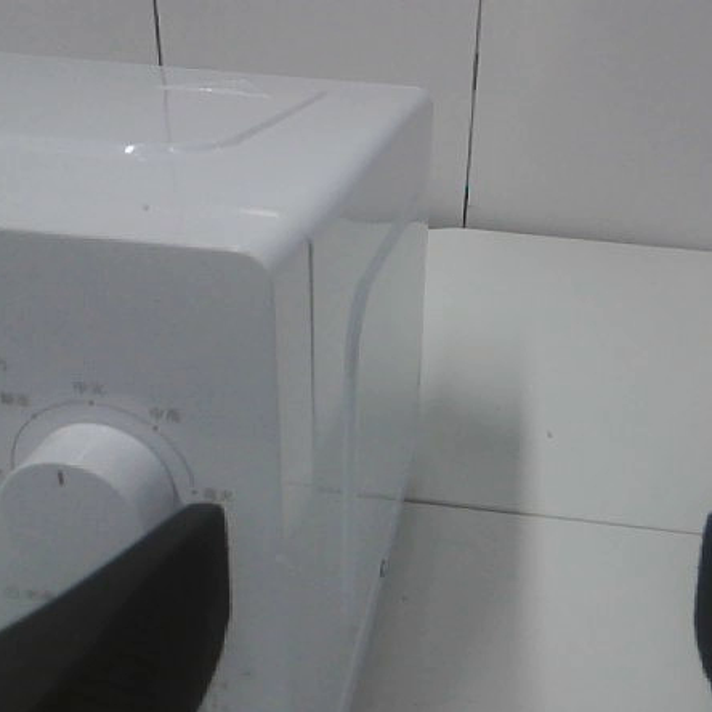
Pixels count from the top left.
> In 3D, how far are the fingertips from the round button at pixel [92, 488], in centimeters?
11.3 centimeters
